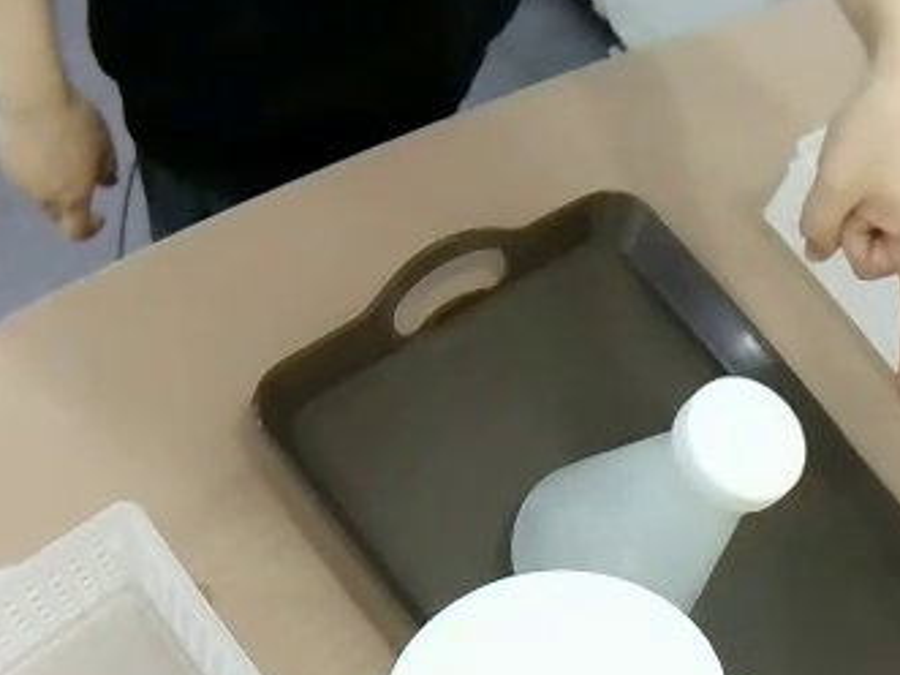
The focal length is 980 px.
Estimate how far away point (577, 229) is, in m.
0.594
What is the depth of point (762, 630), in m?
0.546
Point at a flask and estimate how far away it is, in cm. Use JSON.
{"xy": [662, 504], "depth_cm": 40.0}
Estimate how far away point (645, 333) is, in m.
0.595
